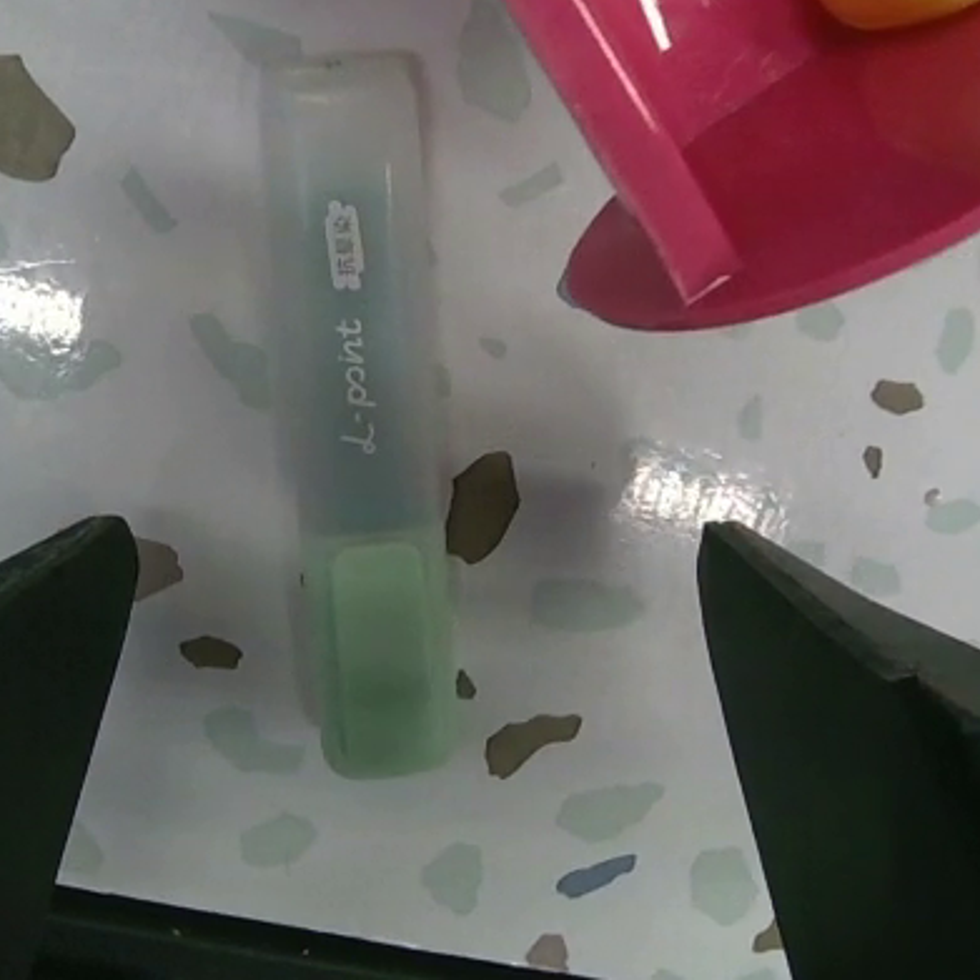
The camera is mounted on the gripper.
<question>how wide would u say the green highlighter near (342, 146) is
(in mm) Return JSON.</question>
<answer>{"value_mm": 26}</answer>
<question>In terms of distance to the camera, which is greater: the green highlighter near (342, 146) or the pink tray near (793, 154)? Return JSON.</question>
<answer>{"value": "green highlighter"}</answer>
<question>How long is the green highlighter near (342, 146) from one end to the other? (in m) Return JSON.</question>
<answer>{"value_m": 0.115}</answer>
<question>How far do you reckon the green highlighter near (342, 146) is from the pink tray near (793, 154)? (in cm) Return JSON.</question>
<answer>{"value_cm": 8.4}</answer>
